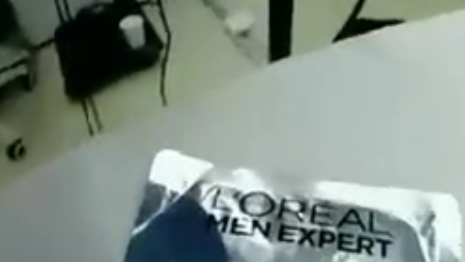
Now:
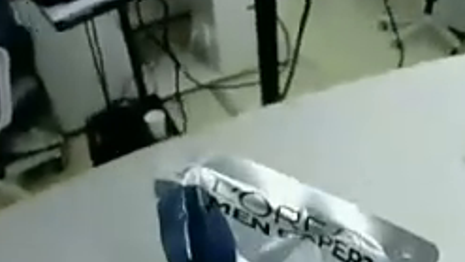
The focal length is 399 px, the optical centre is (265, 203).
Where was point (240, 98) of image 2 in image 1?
[234, 6]
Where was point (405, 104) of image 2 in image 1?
out of view
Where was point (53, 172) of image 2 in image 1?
[20, 91]
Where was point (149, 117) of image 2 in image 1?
[126, 24]
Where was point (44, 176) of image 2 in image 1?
[10, 96]
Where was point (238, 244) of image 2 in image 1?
moved
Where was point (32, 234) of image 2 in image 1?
out of view
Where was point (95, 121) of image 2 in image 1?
[65, 31]
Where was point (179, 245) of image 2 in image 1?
moved
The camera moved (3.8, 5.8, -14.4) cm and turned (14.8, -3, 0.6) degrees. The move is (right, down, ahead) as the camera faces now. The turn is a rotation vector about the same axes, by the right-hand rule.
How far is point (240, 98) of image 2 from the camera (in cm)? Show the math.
In image 1: (234, 6)
Lens distortion: too large to triangulate
Estimated depth ≈ 172.9 cm
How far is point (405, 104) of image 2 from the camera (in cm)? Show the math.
In image 1: out of view, so can't triangulate
Estimated depth ≈ 34.7 cm
